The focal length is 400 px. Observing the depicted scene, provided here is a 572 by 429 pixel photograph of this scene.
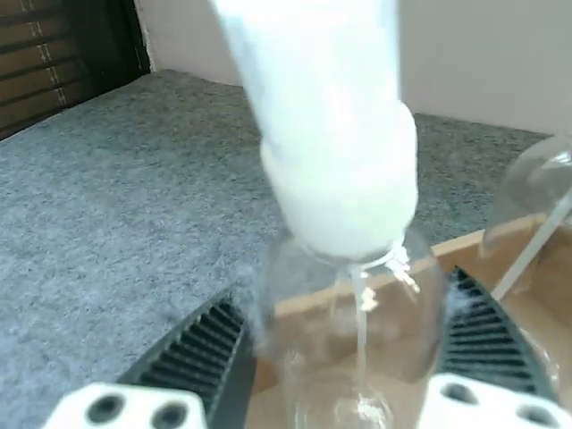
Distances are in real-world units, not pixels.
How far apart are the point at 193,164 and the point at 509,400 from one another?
10.34 inches

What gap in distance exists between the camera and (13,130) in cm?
40.0

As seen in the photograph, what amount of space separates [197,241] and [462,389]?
0.585 feet

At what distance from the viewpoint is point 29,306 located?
202mm

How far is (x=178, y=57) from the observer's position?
0.44 meters

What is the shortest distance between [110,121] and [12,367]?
0.25 metres

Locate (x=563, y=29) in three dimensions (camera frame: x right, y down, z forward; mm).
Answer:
(179, -119, 258)

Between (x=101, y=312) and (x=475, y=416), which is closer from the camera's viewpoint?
(x=475, y=416)

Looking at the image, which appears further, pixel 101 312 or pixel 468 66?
pixel 468 66

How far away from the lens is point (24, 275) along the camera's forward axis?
219 millimetres

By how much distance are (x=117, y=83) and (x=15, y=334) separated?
1.090 feet

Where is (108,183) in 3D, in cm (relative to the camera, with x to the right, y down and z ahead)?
(-12.5, -2.1, 28.6)

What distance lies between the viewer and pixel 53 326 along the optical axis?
0.19 m

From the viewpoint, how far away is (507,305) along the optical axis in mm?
179

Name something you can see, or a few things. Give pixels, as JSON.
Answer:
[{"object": "bottle", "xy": [357, 323]}]

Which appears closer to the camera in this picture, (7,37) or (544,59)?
(544,59)

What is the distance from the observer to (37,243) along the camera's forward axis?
0.788ft

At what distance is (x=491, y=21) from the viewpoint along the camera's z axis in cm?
27.7
